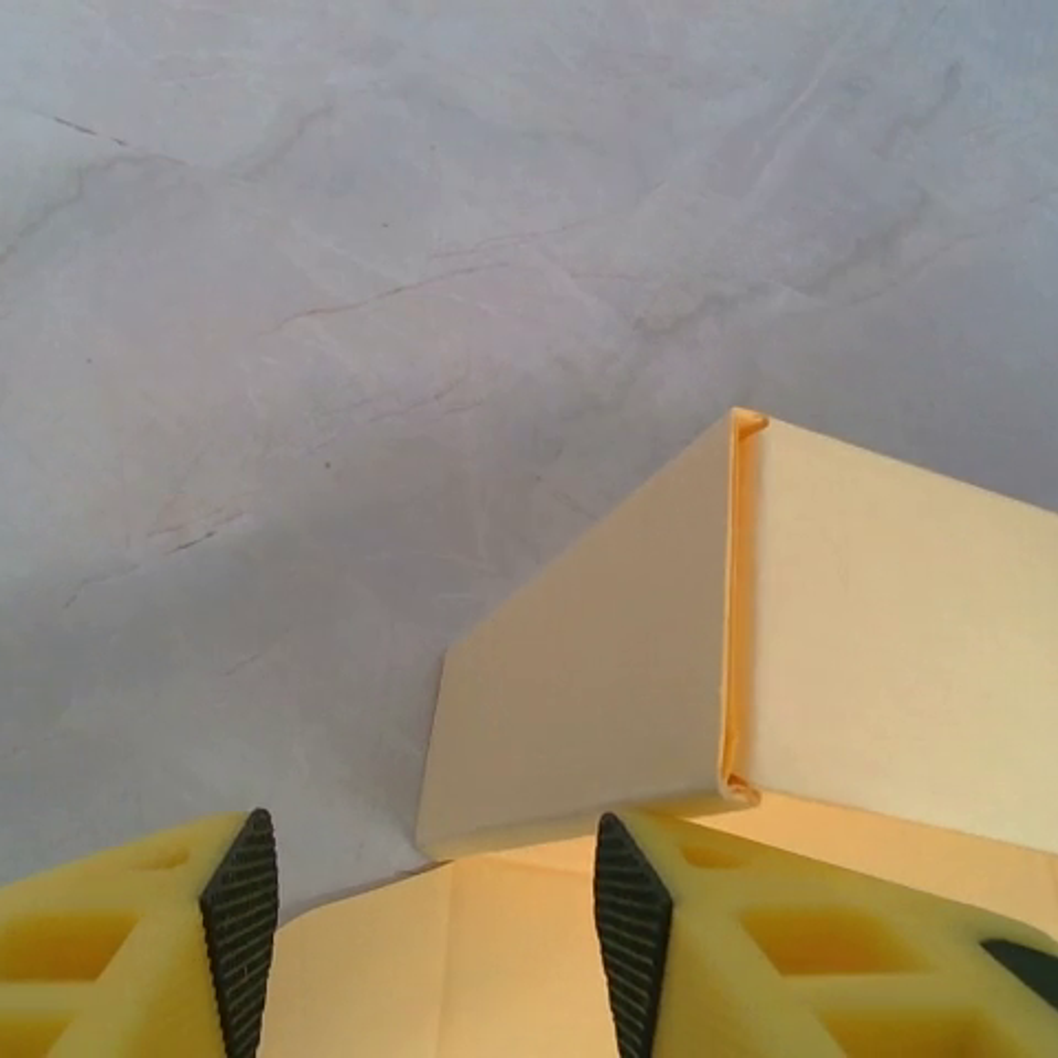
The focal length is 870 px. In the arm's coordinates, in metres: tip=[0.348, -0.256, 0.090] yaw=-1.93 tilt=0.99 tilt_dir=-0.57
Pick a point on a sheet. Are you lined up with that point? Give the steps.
Sheet: at (441, 970)
Spot straight below the gripper: (314, 915)
Offset right in the picture ≈ 0.023 m
Offset up in the picture ≈ -0.008 m
Picture right, in the arm's axes = (cos(yaw), sin(yaw)) = (cos(-1.93), sin(-1.93)) = (-0.352, -0.936)
Picture up, in the arm's axes = (-sin(yaw), cos(yaw)) = (0.936, -0.352)
Move = offset right × picture right + offset up × picture up = 0.023 × (-0.352, -0.936) + (-0.008) × (0.936, -0.352) = (-0.016, -0.019) m
Goal = tip + move = (0.348, -0.256) + (-0.016, -0.019) = (0.332, -0.275) m
Length of the move = √((-0.016)² + (-0.019)²) = 0.025 m
Lined up (within 0.02 m)? 0.025 ≥ 0.02, so no
